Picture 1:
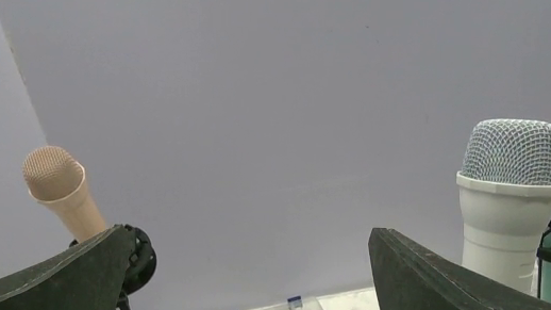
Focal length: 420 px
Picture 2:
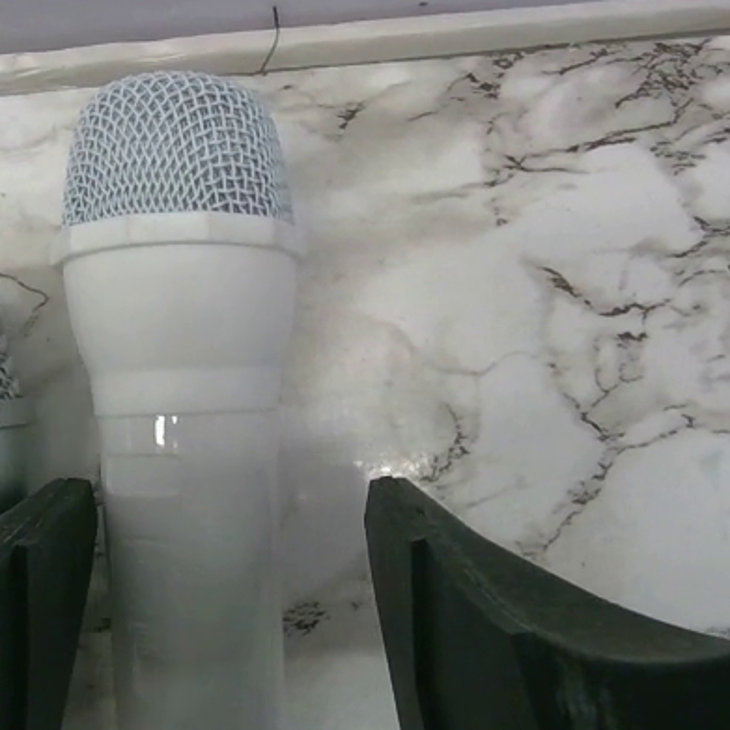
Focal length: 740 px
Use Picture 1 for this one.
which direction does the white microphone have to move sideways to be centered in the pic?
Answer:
left
